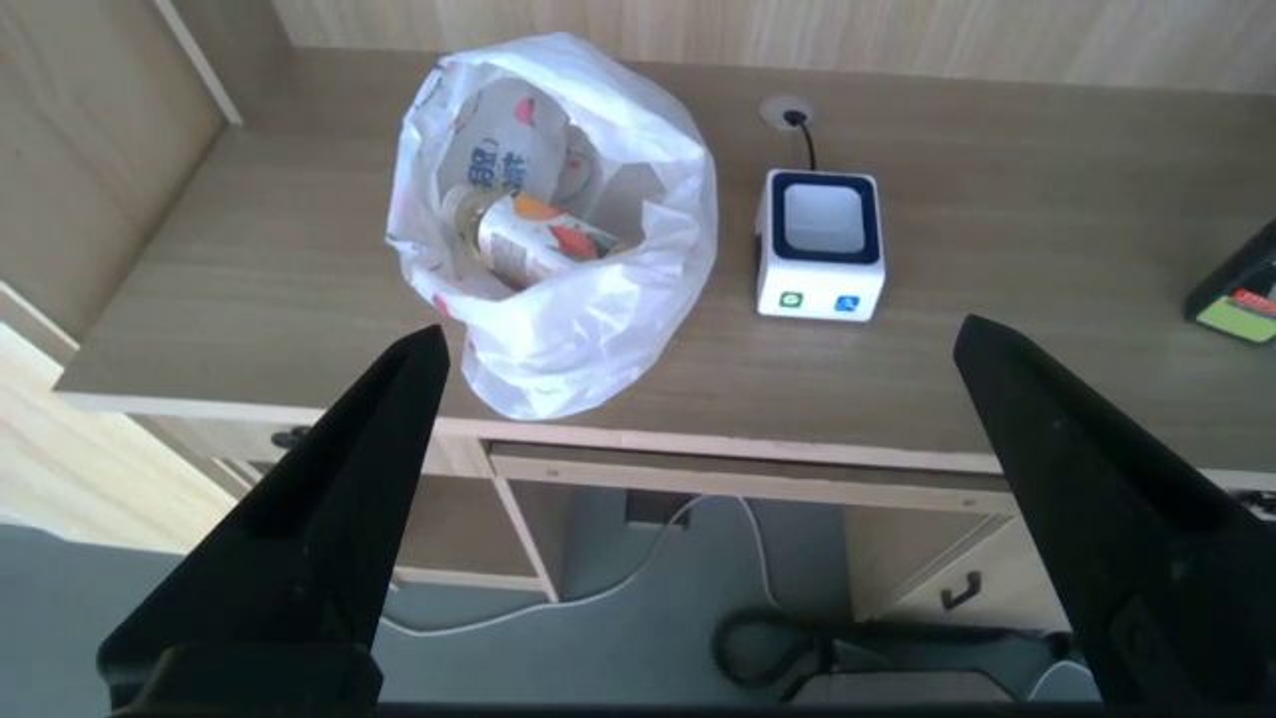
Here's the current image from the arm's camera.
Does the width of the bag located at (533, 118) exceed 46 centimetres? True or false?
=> false
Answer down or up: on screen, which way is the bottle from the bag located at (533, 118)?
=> down
